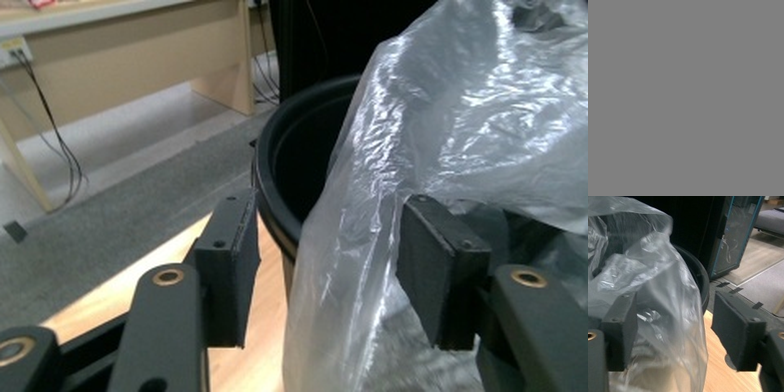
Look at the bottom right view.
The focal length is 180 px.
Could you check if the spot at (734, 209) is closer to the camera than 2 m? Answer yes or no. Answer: yes
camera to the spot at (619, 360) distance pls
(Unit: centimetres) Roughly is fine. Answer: 7
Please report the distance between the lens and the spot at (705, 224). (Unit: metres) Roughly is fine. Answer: 1.42
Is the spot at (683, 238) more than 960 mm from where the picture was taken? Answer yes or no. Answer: yes
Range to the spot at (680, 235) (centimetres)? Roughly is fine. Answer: 159
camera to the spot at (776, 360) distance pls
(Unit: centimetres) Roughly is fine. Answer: 7
